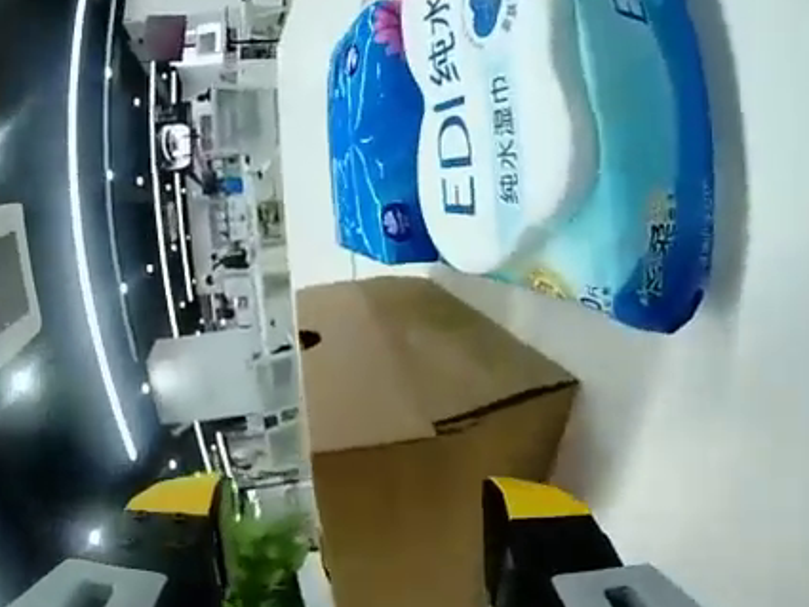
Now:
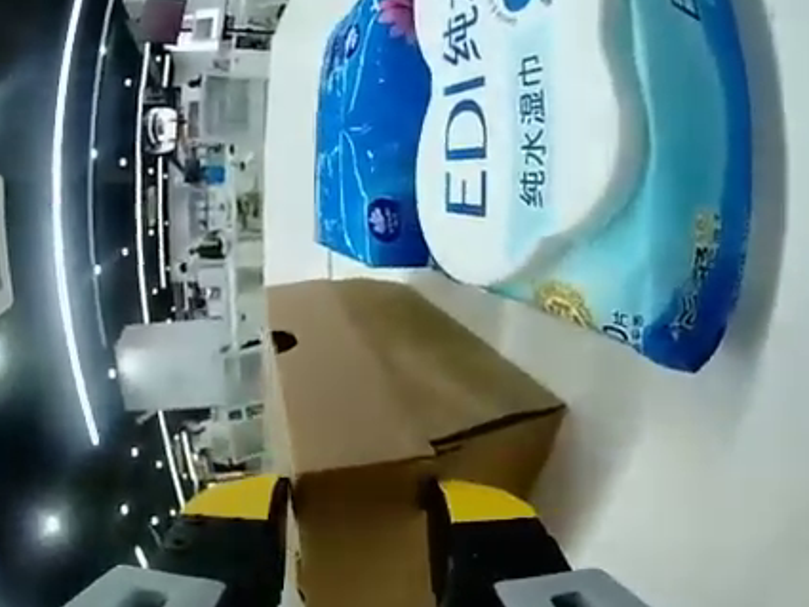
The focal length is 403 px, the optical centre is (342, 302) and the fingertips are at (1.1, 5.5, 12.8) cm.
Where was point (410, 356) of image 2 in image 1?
[425, 344]
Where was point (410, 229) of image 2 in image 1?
[418, 229]
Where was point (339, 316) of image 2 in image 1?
[364, 313]
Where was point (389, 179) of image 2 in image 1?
[397, 185]
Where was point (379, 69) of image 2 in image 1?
[379, 85]
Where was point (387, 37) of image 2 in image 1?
[383, 55]
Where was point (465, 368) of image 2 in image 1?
[479, 351]
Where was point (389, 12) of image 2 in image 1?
[382, 32]
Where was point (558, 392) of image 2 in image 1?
[569, 367]
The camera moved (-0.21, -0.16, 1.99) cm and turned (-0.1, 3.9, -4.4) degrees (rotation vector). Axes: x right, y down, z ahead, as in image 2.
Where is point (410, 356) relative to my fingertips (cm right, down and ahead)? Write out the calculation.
Same point in image 1: (425, 344)
Lens distortion: too large to triangulate
Estimated depth ~ 16.4 cm
Right of the camera = (x - centre x) * depth / focal length = (410 - 342) * 16.4 / 403 = 2.8 cm
Down from the camera = (y - centre y) * depth / focal length = (356 - 302) * 16.4 / 403 = 2.2 cm
Offset = (right, down, depth) - fingertips = (2.8, 2.2, 16.4) - (1.1, 5.5, 12.8) = (1.7, -3.3, 3.6) cm
Between the fingers? no
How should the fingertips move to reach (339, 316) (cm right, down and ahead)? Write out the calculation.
Same point in image 1: (364, 313)
Lens distortion: small
Without the rotation = (364, 313) rotated by (0.1, -3.9, 4.4) degrees = (336, 313)
Parallax in x = 336 - 339 = -3 px, too small to triangulate
Estimated depth ~ 20.5 cm
Right of the camera = (x - centre x) * depth / focal length = (339 - 342) * 20.5 / 403 = -0.2 cm
Down from the camera = (y - centre y) * depth / focal length = (316 - 302) * 20.5 / 403 = 0.7 cm
Offset = (right, down, depth) - fingertips = (-0.2, 0.7, 20.5) - (1.1, 5.5, 12.8) = (-1.3, -4.8, 7.7) cm
Between the fingers? no
